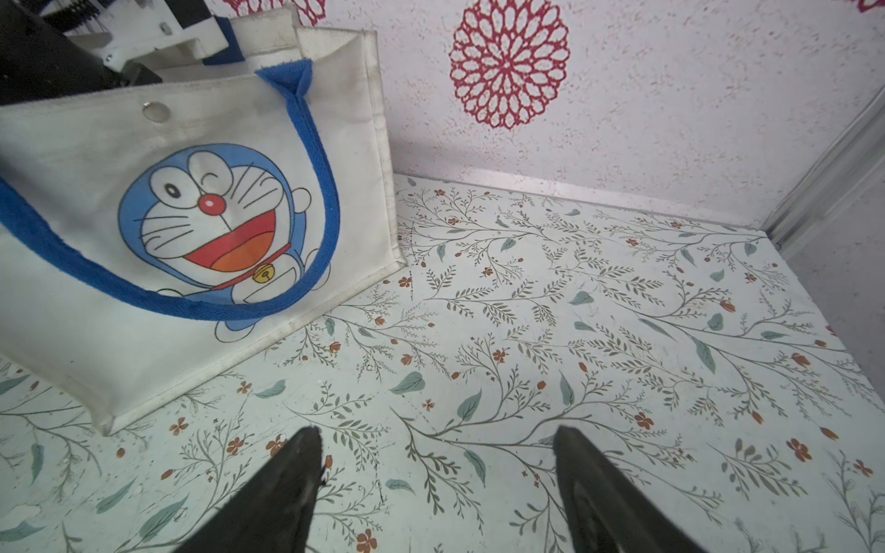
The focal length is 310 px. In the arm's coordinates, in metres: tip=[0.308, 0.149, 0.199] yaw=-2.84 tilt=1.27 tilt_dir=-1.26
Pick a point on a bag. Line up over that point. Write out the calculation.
Bag: pixel (213, 187)
Spot straight below the gripper: (446, 546)
Offset right in the picture ≈ -0.167 m
Offset up in the picture ≈ 0.166 m
Picture right, in the arm's axes = (cos(yaw), sin(yaw)) = (cos(-2.84), sin(-2.84)) = (-0.955, -0.297)
Picture up, in the arm's axes = (-sin(yaw), cos(yaw)) = (0.297, -0.955)
Move = offset right × picture right + offset up × picture up = -0.167 × (-0.955, -0.297) + 0.166 × (0.297, -0.955) = (0.209, -0.109) m
Goal = tip + move = (0.308, 0.149) + (0.209, -0.109) = (0.517, 0.040) m
Distance to move = √(0.209² + (-0.109)²) = 0.236 m
Lined up before the move (within 0.02 m)? 0.236 ≥ 0.02, so no
